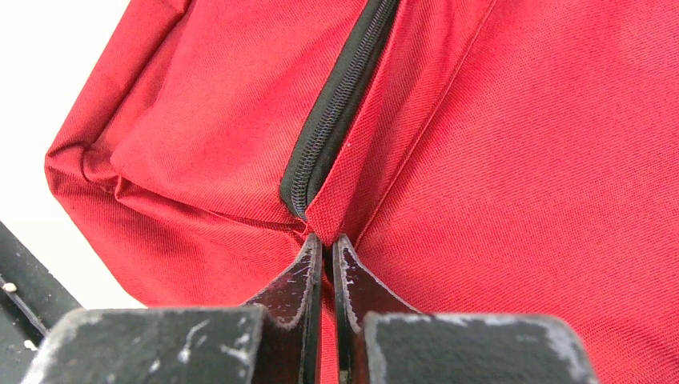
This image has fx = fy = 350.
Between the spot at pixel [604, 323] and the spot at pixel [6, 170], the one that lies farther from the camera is the spot at pixel [6, 170].
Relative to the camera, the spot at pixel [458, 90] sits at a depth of 7.1 in.
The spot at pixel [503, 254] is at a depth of 6.7 in.
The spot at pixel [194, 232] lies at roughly 8.3 in from the camera.
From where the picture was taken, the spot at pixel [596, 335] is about 6.2 in away.
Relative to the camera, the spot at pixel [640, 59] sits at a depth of 6.6 in.
